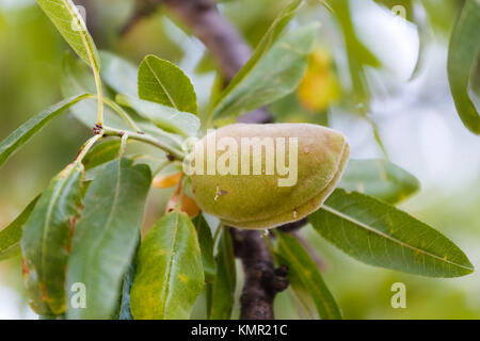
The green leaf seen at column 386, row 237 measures 15 mm across.
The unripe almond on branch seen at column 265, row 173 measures 23 mm across.
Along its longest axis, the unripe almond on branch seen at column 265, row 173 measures 36 mm.
